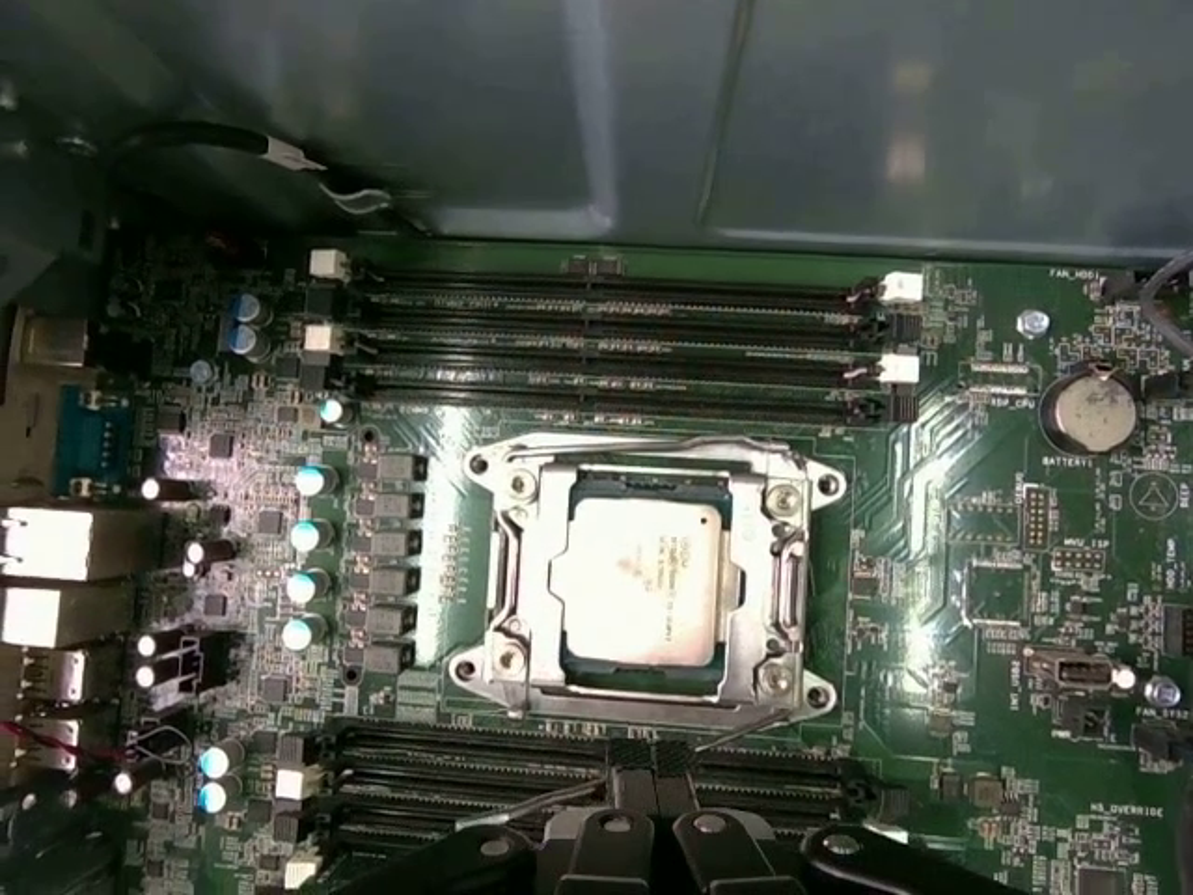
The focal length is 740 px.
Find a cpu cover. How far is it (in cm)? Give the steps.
Position in the image: (532, 584)
Opposite edges: (491, 573), (806, 587)
Span in the image = sqrt((806 - 491)**2 + (587 - 573)**2) = 315 px
Physical span ~ 8.3 cm
Distance = focal length * physical span / span in the image = 740 * 8.3 / 315 = 19.5 cm
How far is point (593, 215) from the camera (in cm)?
19.4
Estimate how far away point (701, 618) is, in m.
0.190
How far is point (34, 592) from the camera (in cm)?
18.0
